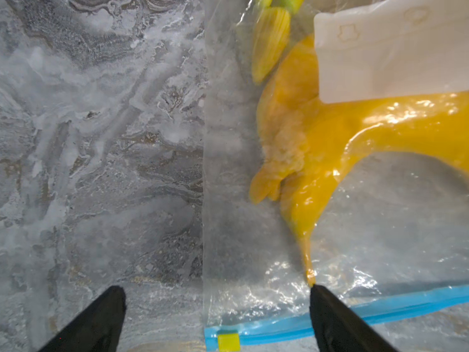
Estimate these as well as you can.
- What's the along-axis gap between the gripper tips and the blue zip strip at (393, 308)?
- Approximately 2.9 cm.
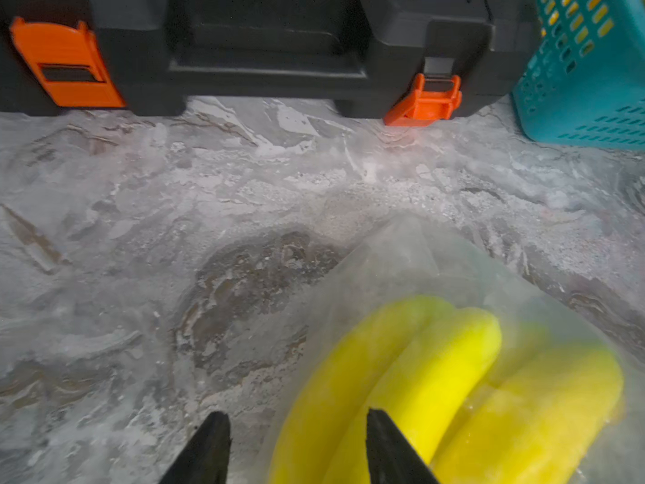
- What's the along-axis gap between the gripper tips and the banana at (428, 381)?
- Approximately 2.3 cm.
